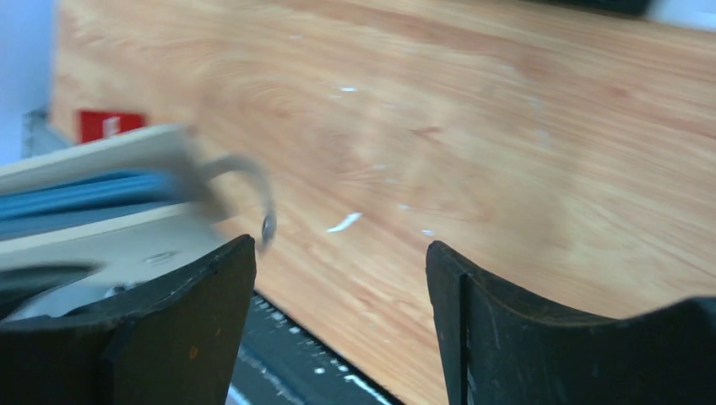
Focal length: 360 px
Point x=441, y=270 or point x=572, y=45, which one's closer? Answer: Point x=441, y=270.
How far are point x=279, y=318 and point x=464, y=45 from each other? Round it. Answer: About 28cm.
depth from camera for point x=279, y=318
Round it. Answer: About 35cm.
Could you estimate how far point x=690, y=335 is from the camera? Round it. Answer: About 4cm.
Between point x=117, y=352 and point x=469, y=268, which is at greater depth? Answer: Point x=469, y=268.
From this vantage point, how far off is point x=464, y=45? Round it. Answer: About 23cm.
